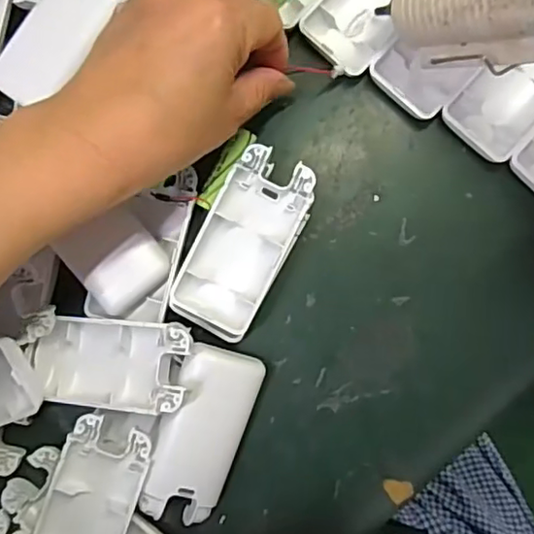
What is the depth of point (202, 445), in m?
0.320
